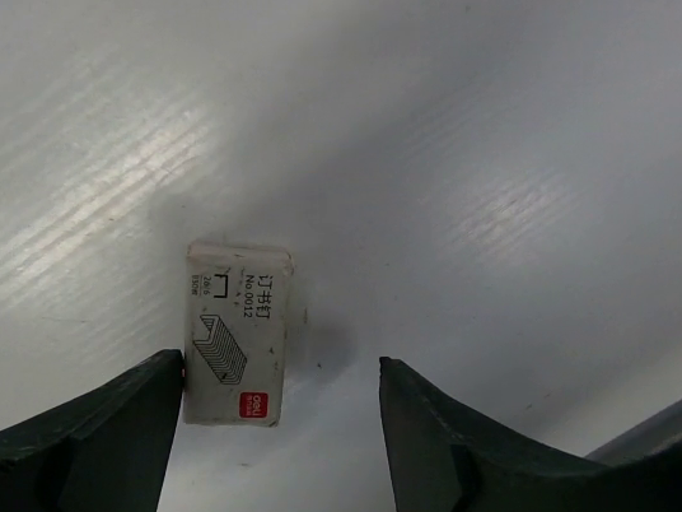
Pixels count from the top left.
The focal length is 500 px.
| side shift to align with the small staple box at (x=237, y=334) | 11 mm to the left |
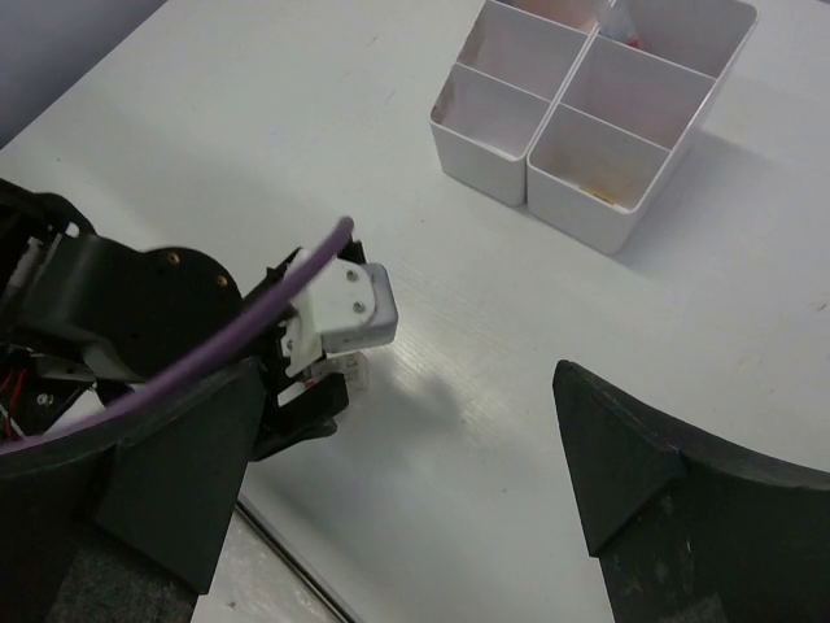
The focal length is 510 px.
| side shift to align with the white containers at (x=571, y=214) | 122 mm to the right |
